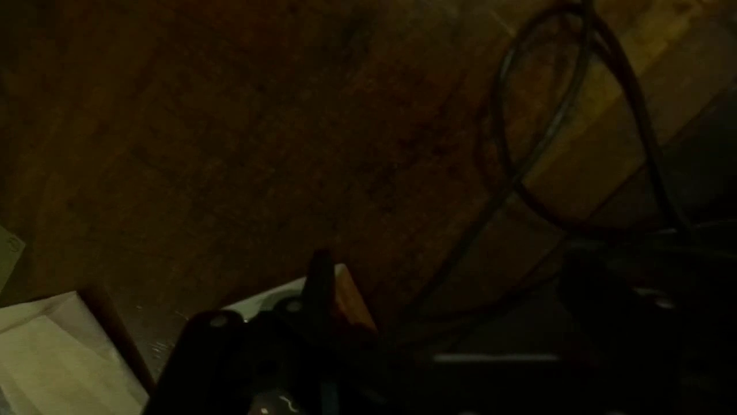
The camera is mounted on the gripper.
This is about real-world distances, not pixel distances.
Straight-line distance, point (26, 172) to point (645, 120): 372 millimetres.
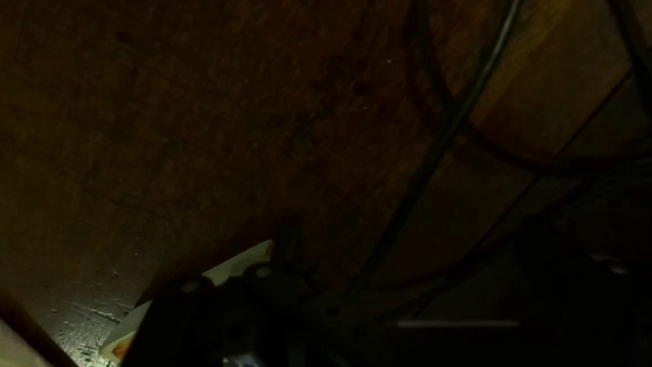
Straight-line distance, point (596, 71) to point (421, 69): 74 millimetres.
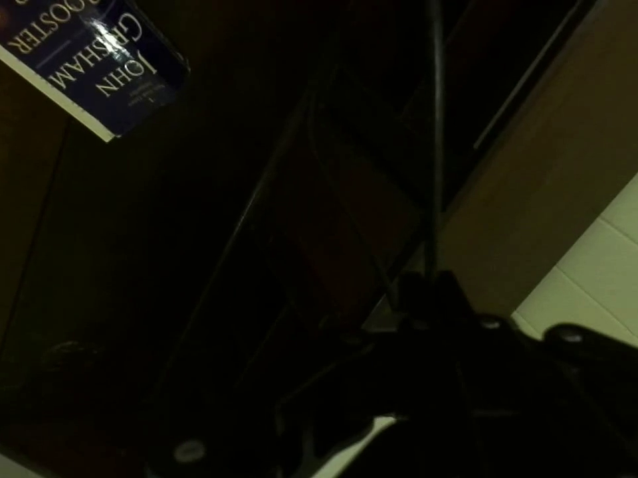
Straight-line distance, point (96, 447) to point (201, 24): 595 millimetres.
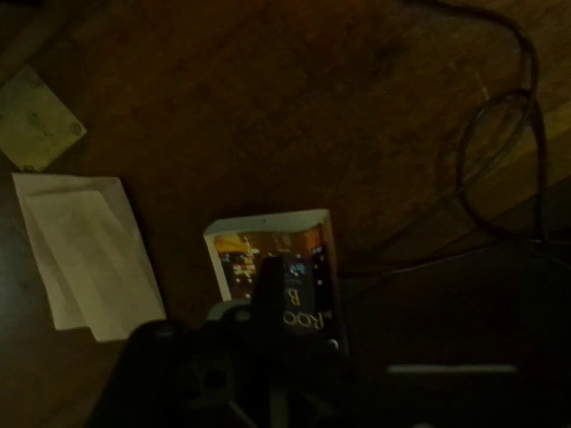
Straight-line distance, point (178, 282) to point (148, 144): 141 millimetres.
